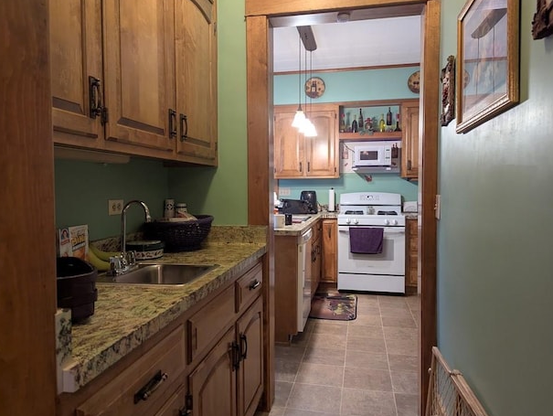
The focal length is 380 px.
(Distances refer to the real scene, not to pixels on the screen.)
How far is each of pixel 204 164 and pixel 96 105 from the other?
0.85 meters

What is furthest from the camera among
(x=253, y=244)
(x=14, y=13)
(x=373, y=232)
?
(x=373, y=232)

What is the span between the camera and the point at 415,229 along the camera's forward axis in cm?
432

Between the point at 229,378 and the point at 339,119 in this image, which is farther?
the point at 339,119

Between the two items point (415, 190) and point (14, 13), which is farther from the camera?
point (415, 190)

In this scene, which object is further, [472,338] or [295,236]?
[295,236]

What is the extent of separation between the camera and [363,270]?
4.31m

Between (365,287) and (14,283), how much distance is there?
13.5ft

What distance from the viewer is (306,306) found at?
10.9 ft

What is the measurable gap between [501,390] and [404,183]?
4030 millimetres

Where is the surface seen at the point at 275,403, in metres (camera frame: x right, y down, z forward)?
(-0.01, 1.13, 2.18)

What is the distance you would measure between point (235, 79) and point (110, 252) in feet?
3.65

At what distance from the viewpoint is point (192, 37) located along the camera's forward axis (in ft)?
5.88

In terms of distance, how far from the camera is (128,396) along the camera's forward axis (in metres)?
0.84

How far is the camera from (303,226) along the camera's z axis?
324 cm

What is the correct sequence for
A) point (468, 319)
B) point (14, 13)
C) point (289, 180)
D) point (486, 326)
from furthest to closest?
1. point (289, 180)
2. point (468, 319)
3. point (486, 326)
4. point (14, 13)

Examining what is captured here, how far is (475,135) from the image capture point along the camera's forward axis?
1236mm

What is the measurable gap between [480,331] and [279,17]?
5.73 feet

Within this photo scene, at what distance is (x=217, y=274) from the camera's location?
1.37 meters

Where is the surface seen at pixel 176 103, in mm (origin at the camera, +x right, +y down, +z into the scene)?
(-442, -462, 1673)

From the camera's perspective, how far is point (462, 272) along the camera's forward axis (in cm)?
140

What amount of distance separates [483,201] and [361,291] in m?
3.40

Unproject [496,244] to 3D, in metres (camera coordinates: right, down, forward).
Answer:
(0.61, 0.10, 1.04)
